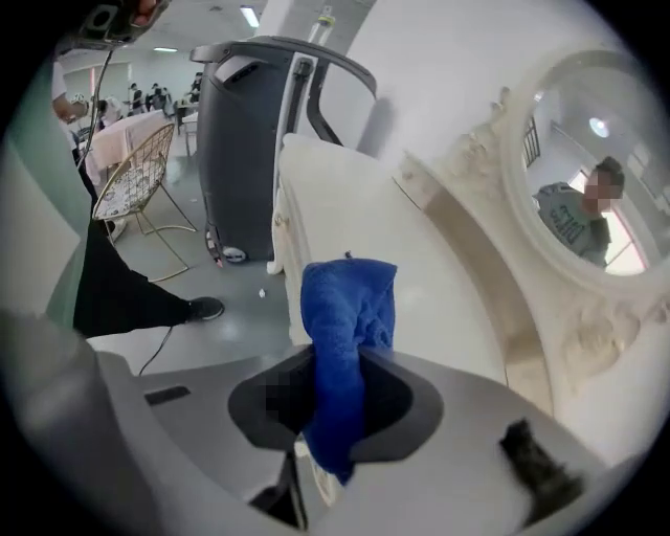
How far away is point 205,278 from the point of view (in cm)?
74.9

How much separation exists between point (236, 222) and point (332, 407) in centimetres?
81.6

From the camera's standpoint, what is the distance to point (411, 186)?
35.3 centimetres

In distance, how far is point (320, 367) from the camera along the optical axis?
90 millimetres

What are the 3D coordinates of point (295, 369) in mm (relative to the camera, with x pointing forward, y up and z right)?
(75, -54, -22)

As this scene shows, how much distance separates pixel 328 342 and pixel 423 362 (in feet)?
0.192

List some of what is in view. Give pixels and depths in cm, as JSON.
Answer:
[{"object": "blue cloth", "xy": [345, 314], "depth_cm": 10.5}]

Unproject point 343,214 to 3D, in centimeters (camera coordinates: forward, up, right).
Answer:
(24.9, 8.9, 1.2)

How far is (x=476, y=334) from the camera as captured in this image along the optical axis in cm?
20.6

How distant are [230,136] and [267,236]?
48.2cm

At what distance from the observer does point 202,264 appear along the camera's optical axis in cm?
77.7

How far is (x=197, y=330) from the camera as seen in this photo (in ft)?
2.008

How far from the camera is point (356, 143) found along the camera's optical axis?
0.578 meters

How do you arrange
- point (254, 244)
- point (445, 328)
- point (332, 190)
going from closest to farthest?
point (445, 328), point (332, 190), point (254, 244)

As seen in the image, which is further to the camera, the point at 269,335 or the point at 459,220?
the point at 269,335

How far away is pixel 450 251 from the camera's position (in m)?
0.302

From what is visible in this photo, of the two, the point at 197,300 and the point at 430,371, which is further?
the point at 197,300

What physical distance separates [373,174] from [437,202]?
17.8cm
